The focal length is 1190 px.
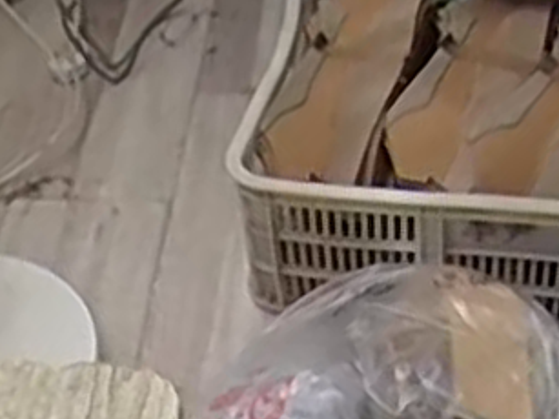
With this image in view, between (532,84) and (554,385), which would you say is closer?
(554,385)

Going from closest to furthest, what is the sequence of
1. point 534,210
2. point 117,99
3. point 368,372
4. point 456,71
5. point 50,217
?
point 368,372, point 534,210, point 456,71, point 50,217, point 117,99

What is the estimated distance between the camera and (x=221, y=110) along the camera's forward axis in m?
1.710

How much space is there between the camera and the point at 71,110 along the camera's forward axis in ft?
5.811

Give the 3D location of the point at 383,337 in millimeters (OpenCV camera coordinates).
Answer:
(87, 108, 999)

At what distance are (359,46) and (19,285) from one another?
0.482 meters

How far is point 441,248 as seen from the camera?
4.205ft

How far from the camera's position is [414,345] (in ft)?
3.232

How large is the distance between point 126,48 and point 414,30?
62.2 centimetres

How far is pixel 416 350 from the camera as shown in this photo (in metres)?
0.979

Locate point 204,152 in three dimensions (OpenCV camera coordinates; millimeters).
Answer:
(-99, -76, 1636)

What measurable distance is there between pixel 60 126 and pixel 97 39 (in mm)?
222

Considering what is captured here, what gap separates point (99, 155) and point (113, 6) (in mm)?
380

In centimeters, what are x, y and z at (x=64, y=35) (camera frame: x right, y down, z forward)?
(-30.1, -24.5, 176.0)

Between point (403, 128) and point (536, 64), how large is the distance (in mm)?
167

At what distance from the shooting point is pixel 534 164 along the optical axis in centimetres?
124.5

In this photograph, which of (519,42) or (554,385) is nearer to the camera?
(554,385)

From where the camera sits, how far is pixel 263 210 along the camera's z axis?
1313 mm

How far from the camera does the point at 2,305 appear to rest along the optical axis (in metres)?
1.414

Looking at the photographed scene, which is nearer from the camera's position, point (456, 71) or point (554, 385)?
point (554, 385)

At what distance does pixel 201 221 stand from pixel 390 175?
14.24 inches

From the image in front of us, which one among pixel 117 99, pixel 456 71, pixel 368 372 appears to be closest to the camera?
pixel 368 372

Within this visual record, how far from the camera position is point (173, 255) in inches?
59.53
